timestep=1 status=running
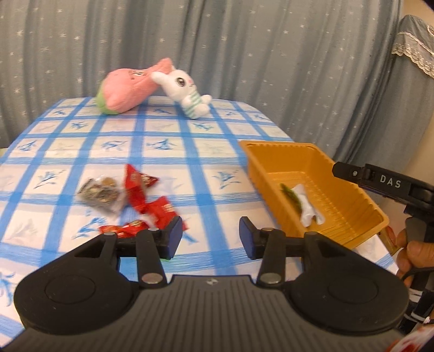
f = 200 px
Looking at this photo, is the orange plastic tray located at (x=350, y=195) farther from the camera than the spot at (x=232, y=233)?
Yep
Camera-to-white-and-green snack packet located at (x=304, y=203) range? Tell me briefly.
Depth: 12.9 inches.
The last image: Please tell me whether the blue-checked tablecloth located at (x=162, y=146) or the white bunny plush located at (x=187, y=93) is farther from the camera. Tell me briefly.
The more distant is the white bunny plush.
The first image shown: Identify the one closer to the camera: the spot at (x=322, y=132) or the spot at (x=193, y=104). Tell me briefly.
It looks like the spot at (x=193, y=104) is nearer.
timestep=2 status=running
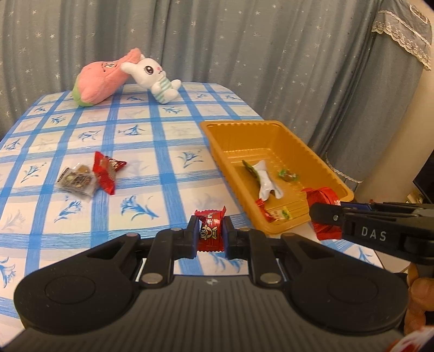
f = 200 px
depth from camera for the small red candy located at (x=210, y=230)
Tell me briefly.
Around 5.5 inches.
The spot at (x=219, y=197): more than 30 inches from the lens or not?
Nope
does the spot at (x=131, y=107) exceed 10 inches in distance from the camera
Yep
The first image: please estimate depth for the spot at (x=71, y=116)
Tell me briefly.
19.5 inches.
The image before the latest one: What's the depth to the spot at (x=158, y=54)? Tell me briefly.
Depth: 24.9 inches.
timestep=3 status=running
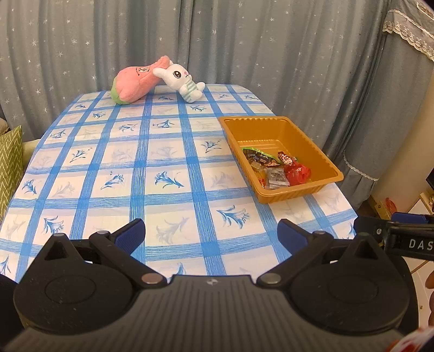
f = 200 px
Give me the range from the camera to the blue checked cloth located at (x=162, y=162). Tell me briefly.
The depth is 18.1 inches.
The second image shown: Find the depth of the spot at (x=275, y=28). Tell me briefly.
It's about 29.4 inches away.
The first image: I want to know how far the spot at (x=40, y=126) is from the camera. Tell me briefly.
Depth: 16.6 inches.
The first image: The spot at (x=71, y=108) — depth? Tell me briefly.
21.4 inches.
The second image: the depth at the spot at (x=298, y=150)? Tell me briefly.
Depth: 16.6 inches.
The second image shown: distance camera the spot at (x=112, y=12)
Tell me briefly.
It's roughly 22.1 inches from the lens.
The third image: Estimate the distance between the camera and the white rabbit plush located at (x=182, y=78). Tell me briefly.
Maybe 25.2 inches.
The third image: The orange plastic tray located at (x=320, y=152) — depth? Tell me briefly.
Estimated at 17.1 inches.
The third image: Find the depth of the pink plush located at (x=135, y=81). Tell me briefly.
I'd estimate 24.3 inches.
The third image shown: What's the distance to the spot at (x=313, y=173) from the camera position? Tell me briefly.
About 17.7 inches from the camera.
